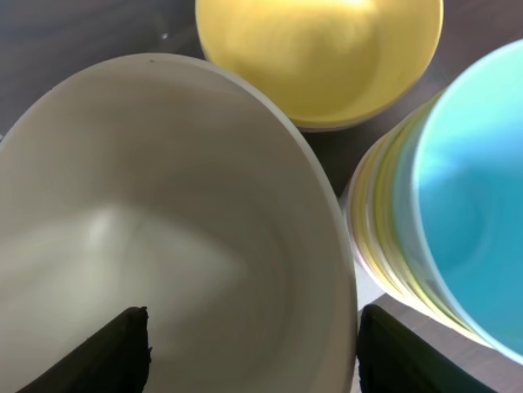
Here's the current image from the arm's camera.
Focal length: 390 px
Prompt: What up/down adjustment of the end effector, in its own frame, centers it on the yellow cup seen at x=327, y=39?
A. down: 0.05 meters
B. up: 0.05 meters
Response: B

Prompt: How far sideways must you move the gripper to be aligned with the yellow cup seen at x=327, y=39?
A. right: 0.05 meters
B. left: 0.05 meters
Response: A

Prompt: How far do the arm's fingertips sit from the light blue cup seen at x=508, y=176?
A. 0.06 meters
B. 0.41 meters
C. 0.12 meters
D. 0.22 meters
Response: C

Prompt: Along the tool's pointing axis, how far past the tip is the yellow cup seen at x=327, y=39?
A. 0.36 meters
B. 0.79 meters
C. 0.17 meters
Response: C

